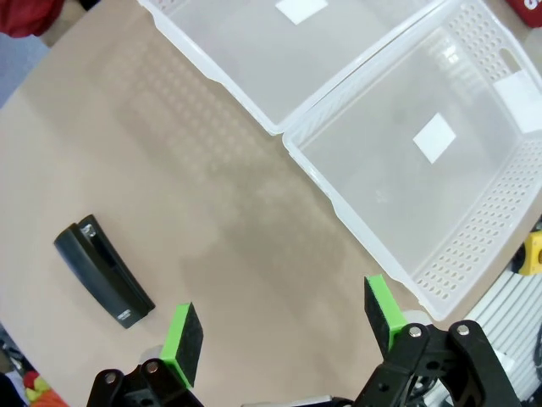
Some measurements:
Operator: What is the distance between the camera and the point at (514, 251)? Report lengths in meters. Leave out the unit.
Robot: 0.316
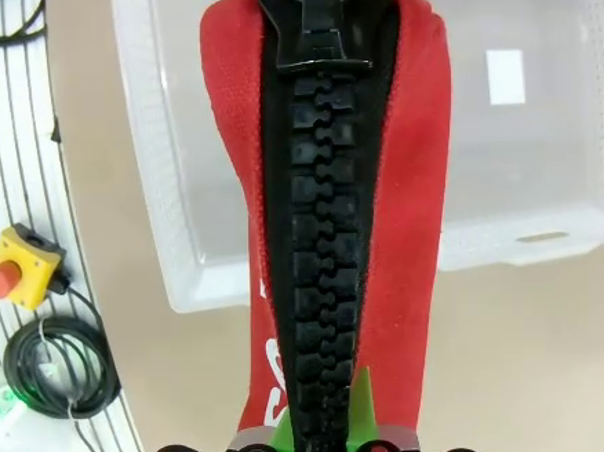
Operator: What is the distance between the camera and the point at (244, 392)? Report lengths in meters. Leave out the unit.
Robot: 0.485
